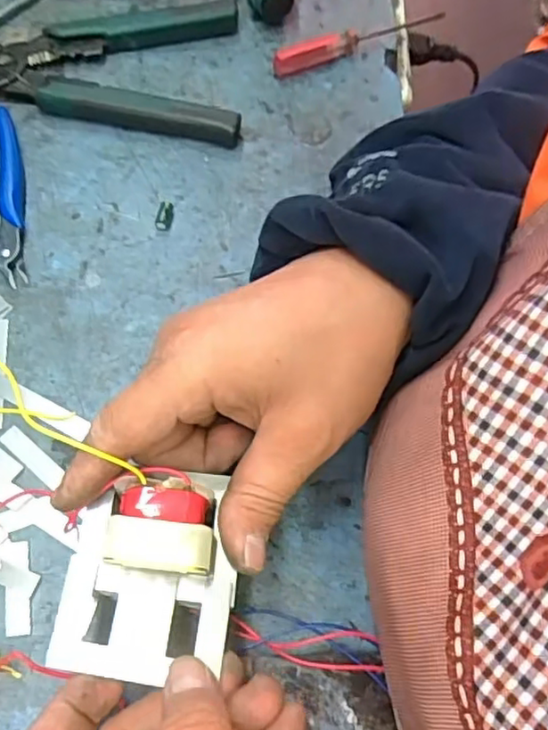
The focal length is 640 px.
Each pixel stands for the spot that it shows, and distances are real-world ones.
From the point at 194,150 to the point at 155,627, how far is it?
29.7 cm

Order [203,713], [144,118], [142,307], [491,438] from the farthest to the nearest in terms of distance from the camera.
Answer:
[144,118] → [142,307] → [491,438] → [203,713]

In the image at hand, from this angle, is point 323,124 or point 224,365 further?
point 323,124

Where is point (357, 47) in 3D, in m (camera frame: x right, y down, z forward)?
(0.049, -0.203, 0.472)

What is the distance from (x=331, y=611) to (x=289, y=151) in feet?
0.915

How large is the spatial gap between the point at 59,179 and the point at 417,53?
1.017 feet

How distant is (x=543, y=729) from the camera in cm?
16.9

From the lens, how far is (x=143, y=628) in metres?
0.234

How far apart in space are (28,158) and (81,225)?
0.063 meters

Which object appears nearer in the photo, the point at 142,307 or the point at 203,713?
the point at 203,713

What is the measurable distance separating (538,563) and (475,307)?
0.097m

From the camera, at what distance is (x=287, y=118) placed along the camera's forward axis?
0.441 meters

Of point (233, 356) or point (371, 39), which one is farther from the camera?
point (371, 39)

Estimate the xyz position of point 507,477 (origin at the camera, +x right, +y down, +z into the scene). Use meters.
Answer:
(0.073, 0.038, 0.215)

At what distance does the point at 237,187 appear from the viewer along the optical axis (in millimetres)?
411

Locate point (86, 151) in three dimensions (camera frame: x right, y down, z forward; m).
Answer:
(-0.119, -0.130, 0.410)

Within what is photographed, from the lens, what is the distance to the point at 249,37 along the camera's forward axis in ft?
1.561

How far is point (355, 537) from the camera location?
0.312 meters

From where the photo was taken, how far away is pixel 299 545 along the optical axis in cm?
30.7

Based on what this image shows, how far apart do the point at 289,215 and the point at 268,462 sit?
0.344 feet

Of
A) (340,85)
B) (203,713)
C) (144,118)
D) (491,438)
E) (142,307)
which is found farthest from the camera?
(340,85)

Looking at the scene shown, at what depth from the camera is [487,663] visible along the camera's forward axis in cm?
19.0

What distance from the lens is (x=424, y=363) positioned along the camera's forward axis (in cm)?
26.7
